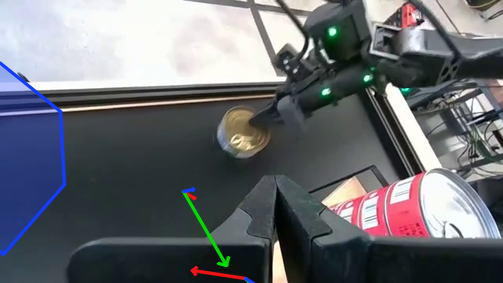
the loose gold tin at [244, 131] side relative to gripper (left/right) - left
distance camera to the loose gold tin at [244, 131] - 44.2 centimetres
